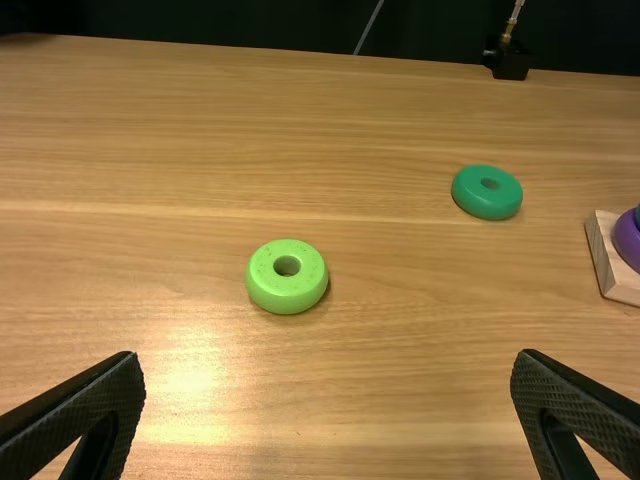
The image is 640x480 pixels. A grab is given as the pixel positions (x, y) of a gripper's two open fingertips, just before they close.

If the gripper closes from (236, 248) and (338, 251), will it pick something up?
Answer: No

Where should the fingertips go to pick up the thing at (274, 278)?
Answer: [[230, 283], [342, 284]]

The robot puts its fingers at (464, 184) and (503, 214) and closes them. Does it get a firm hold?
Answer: No

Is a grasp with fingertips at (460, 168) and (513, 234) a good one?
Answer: Yes

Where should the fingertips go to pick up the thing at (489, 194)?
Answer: [[439, 181], [529, 215]]

